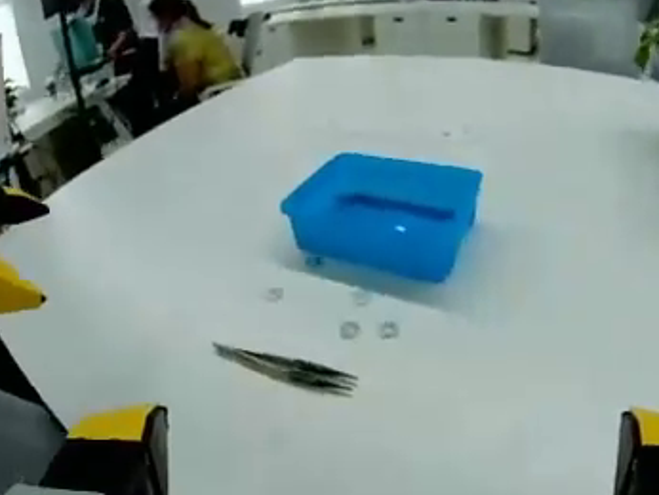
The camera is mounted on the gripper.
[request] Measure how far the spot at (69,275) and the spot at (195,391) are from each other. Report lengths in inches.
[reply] 9.7 inches
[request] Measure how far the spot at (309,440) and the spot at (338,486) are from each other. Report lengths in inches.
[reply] 1.4 inches
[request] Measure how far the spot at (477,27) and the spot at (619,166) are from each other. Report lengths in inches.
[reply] 87.7 inches
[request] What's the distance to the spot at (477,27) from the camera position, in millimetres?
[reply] 2147 millimetres
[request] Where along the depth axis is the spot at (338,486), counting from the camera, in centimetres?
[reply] 20.6 centimetres
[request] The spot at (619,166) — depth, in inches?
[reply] 16.2 inches
